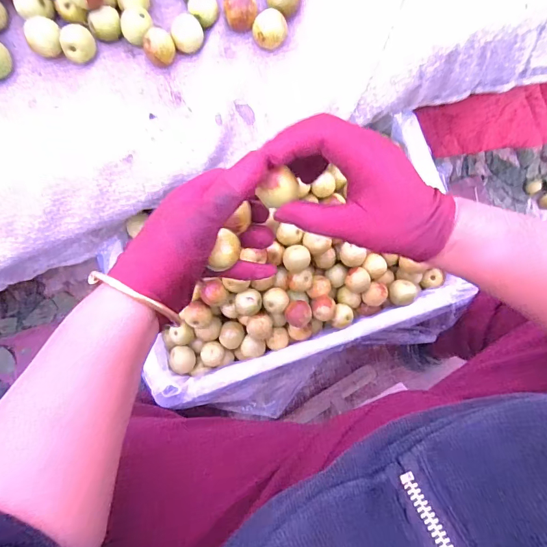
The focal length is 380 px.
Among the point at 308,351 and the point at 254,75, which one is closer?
the point at 254,75

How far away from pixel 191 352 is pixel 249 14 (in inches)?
14.63

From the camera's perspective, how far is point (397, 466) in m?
0.179

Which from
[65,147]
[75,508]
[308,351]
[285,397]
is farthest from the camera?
[285,397]

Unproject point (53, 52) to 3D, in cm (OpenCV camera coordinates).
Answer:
(-20.4, -20.5, 35.1)

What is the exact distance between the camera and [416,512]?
0.544 feet

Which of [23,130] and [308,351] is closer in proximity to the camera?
[23,130]

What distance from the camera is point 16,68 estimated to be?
0.369 m

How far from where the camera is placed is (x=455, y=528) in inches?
6.08

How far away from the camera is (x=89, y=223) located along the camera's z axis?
364 millimetres

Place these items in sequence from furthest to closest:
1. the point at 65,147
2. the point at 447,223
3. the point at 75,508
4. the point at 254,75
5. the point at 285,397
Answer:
the point at 285,397, the point at 254,75, the point at 65,147, the point at 447,223, the point at 75,508

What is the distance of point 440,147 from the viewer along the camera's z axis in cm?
57.8

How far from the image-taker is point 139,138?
35.3 centimetres

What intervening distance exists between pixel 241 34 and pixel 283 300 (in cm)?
28.1

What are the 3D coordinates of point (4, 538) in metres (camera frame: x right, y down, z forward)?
(-0.114, 0.113, 0.160)

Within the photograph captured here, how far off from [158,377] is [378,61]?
418 millimetres

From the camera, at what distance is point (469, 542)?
0.149 meters

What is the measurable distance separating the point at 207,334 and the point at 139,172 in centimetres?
20.7

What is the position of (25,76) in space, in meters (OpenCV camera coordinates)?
(-0.242, -0.192, 0.369)

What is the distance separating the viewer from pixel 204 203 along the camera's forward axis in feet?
0.772

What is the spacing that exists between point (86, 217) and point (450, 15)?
406mm

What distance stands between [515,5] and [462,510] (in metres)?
0.456

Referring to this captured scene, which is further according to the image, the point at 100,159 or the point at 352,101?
the point at 352,101
